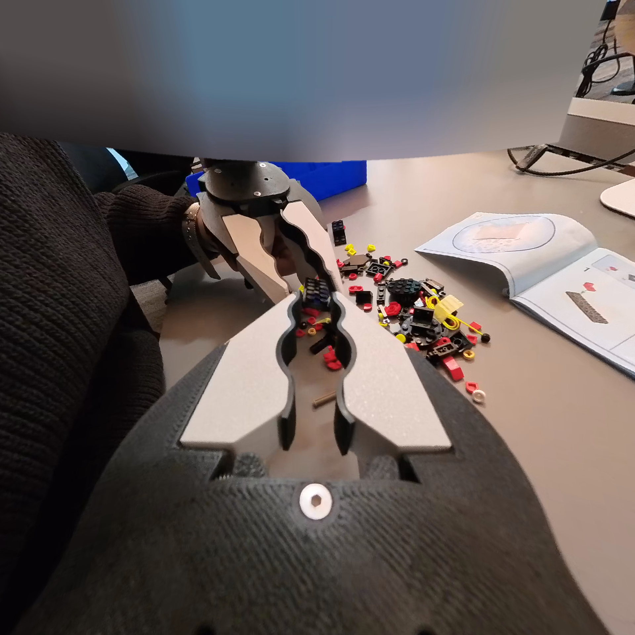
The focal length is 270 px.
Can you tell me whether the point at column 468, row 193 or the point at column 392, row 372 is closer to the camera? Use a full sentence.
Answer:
Of the point at column 468, row 193 and the point at column 392, row 372, the shallower in depth is the point at column 392, row 372.
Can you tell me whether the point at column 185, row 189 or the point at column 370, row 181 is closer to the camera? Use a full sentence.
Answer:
Of the point at column 185, row 189 and the point at column 370, row 181, the shallower in depth is the point at column 370, row 181.
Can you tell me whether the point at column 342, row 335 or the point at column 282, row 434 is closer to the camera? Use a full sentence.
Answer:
Of the point at column 342, row 335 and the point at column 282, row 434, the shallower in depth is the point at column 282, row 434.
